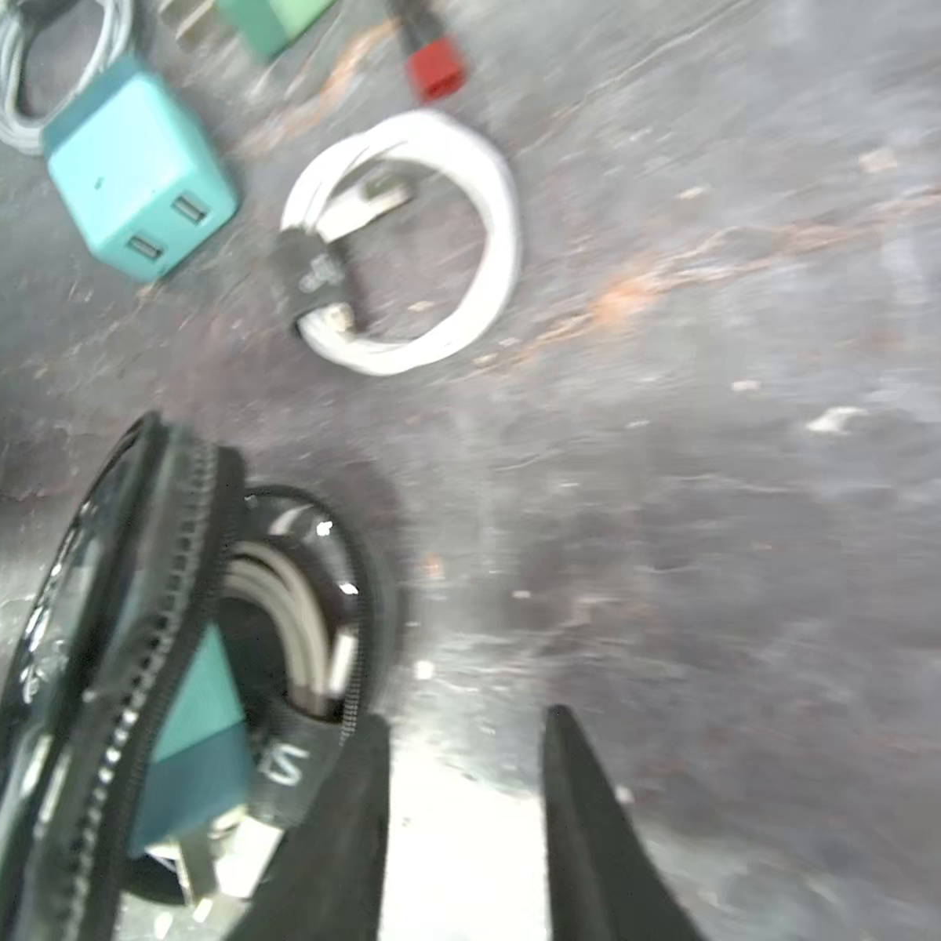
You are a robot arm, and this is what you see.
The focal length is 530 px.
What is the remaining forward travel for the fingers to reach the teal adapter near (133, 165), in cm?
Around 10.6 centimetres

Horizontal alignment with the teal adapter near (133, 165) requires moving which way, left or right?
Left

